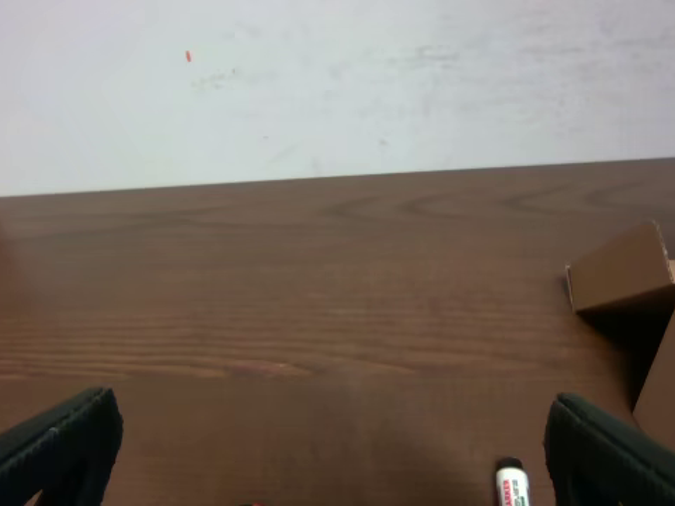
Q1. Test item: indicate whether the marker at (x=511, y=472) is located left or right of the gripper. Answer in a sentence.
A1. With the gripper as reference, the marker at (x=511, y=472) sits to the right.

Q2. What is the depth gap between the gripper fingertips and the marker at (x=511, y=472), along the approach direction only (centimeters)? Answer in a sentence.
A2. Measured along the approach axis, the fingertips are short of the marker at (x=511, y=472) by 9.3 centimeters.

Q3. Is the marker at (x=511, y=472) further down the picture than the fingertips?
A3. Yes.

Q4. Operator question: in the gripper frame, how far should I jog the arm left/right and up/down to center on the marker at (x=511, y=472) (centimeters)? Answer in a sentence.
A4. In the gripper's own frame, pointing the fingers straight at the marker at (x=511, y=472) calls for a shift of 9.7 centimeters to the right and 13.7 centimeters down.

